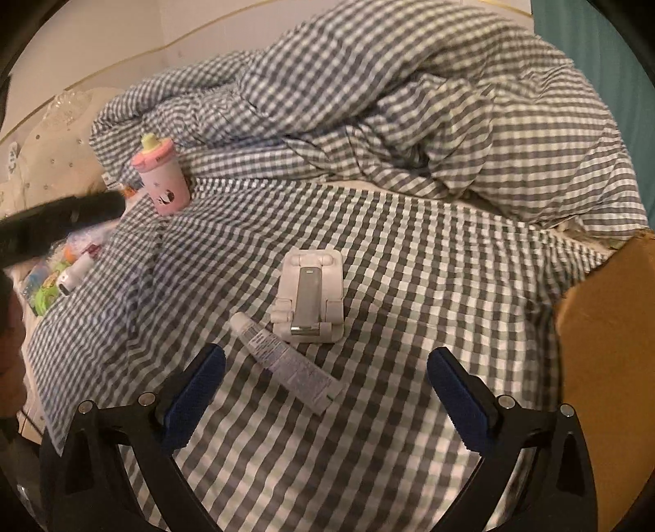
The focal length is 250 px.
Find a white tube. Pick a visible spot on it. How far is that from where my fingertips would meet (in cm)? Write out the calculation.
Where the fingertips would meet: pixel (329, 344), depth ≈ 12.9 cm
White tube: pixel (284, 362), depth ≈ 20.3 cm
Forward = object depth − fingertip depth = 20.3 − 12.9 = 7.4 cm
Right of the fingertips ≈ -3.8 cm
Down from the fingertips ≈ 3.8 cm
Total distance = √(forward² + right² + down²) = √(7.4² + (-3.8)² + 3.8²) = 9.1 cm
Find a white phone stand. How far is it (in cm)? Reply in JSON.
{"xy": [309, 302], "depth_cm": 23.0}
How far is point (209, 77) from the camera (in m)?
0.390
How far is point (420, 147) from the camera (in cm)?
30.9
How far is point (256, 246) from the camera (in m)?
0.311
